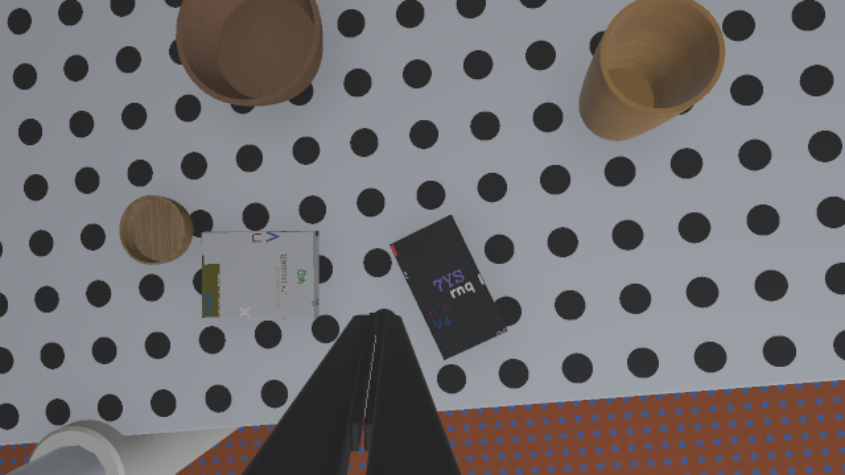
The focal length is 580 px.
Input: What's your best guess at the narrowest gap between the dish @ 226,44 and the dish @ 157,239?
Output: 3.7 inches
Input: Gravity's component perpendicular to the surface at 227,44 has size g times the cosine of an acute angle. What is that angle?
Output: 0 deg
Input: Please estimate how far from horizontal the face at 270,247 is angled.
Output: 0 deg
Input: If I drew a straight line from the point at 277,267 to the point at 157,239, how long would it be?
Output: 4.5 inches
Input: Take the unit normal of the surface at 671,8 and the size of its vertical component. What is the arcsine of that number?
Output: 0 deg
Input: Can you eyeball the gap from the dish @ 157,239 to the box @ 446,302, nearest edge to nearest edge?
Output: 6.7 inches
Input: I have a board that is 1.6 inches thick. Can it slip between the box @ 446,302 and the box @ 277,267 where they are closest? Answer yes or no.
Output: Yes
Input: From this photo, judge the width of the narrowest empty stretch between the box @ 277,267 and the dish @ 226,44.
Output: 3.9 inches
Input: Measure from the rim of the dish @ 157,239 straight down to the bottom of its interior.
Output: 0.5 inches
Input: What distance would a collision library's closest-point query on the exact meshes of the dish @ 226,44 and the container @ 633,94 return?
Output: 7.7 inches
